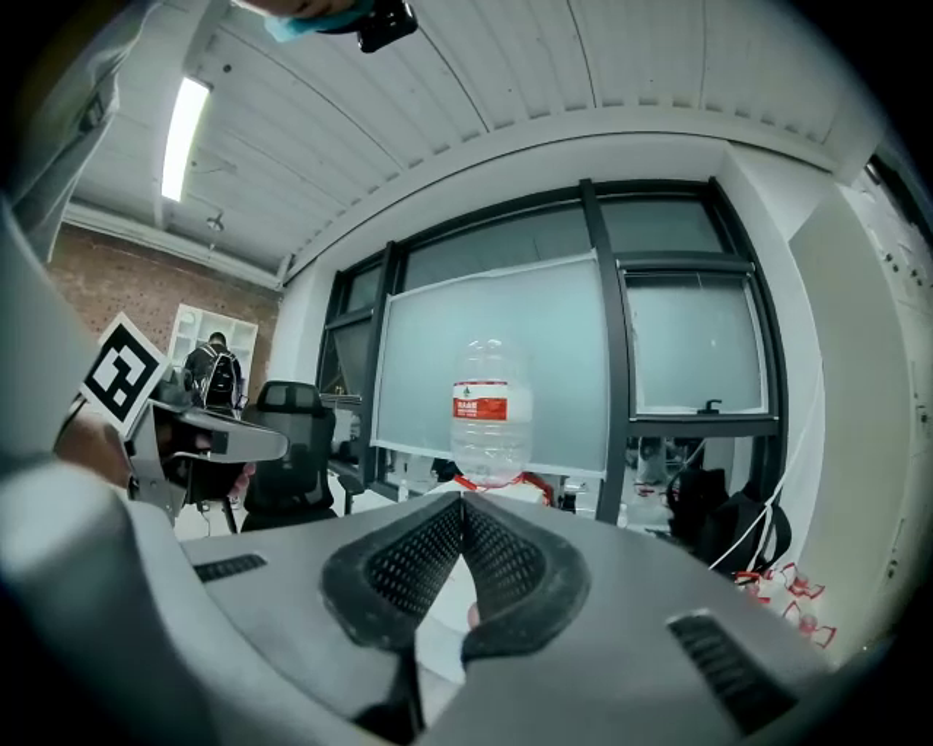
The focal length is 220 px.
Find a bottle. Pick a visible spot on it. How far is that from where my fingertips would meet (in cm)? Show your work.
Where the fingertips would meet: at (454, 483), depth ≈ 10.7 cm
Bottle: at (490, 423), depth ≈ 55.1 cm
Ahead = object depth - fingertip depth = 55.1 - 10.7 = 44.4 cm
Right of the fingertips ≈ 6.5 cm
Down from the fingertips ≈ 5.8 cm
Straight-line distance = sqrt(ahead^2 + right^2 + down^2) = sqrt(44.4^2 + 6.5^2 + 5.8^2) = 45.2 cm
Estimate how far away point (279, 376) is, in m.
2.006
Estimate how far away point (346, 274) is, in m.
2.158
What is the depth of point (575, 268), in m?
1.107
